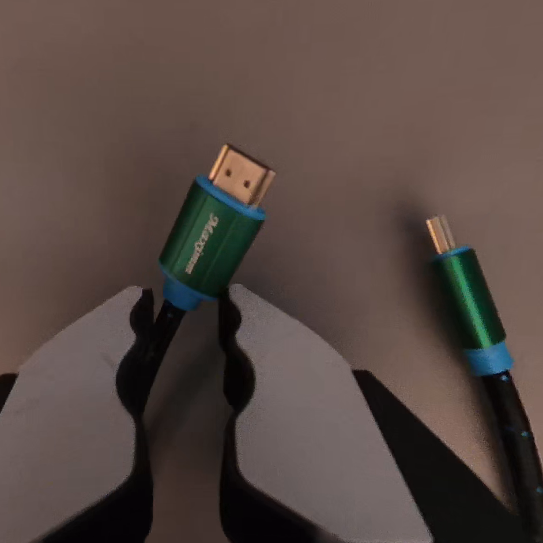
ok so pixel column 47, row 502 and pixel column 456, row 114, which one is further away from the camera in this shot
Pixel column 456, row 114.
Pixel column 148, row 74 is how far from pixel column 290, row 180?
65 mm.
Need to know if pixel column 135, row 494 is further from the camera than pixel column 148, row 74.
No.
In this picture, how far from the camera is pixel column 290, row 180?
155 mm.
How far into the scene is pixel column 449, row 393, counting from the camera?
140 mm.
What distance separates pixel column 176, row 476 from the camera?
146 mm.
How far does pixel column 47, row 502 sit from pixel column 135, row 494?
13 mm.
